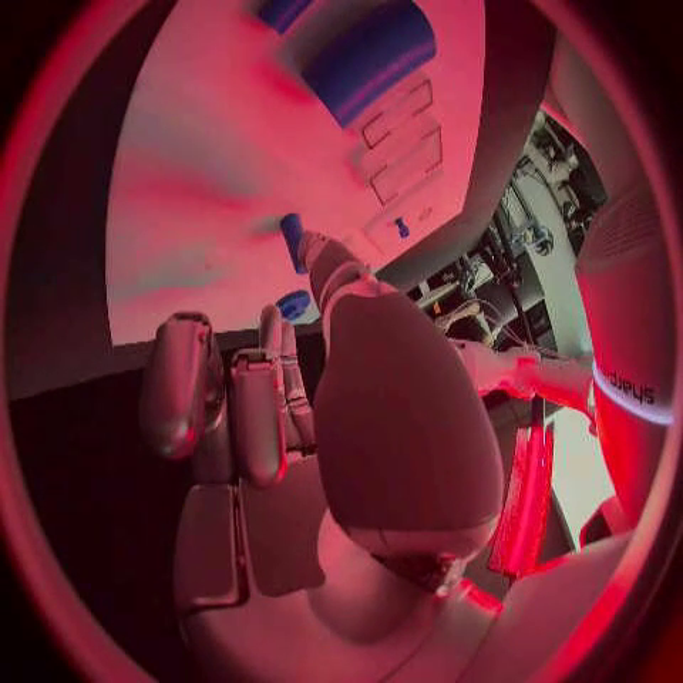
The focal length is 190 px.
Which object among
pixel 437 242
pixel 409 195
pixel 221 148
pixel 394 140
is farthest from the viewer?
pixel 437 242

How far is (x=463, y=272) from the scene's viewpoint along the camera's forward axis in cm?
127.2

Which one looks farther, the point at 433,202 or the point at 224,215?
the point at 433,202

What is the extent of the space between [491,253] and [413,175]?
0.651 metres

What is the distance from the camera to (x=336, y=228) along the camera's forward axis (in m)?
0.196

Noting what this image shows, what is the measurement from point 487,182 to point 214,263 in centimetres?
40.5

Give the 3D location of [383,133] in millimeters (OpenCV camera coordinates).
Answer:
(32, -115, 100)

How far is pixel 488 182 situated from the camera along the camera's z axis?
0.224m

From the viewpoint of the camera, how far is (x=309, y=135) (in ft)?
0.312

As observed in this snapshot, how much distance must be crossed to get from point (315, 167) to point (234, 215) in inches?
2.60

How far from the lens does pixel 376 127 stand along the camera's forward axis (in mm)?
96

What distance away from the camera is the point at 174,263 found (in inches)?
4.50

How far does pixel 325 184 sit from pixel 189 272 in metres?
0.129

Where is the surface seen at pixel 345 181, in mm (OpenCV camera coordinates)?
(7, -109, 143)

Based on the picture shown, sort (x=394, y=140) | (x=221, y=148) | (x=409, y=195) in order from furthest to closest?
(x=409, y=195) > (x=394, y=140) > (x=221, y=148)

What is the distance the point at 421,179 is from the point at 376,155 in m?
0.090

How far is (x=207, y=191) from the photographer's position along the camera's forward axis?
9.0 cm

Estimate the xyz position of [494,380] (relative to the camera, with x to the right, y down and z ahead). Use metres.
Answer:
(0.357, 0.073, 0.343)

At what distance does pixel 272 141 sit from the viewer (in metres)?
0.088

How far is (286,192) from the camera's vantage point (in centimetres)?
12.7

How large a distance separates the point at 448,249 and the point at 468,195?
24.6 centimetres

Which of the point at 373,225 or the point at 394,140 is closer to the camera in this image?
the point at 394,140

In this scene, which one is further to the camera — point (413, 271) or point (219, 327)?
point (413, 271)
